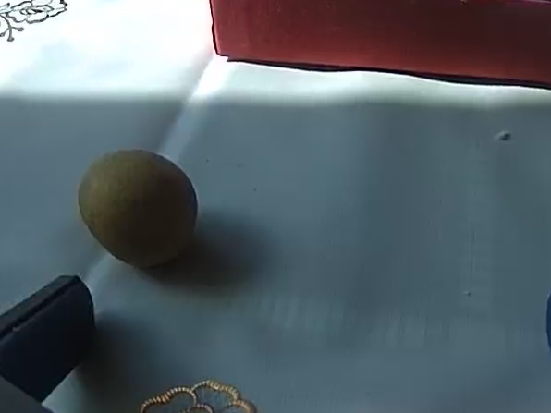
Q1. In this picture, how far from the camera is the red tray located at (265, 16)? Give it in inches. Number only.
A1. 8.5

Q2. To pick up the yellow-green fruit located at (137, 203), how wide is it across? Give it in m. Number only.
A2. 0.029

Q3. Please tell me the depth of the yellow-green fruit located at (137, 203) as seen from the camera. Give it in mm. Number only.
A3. 151

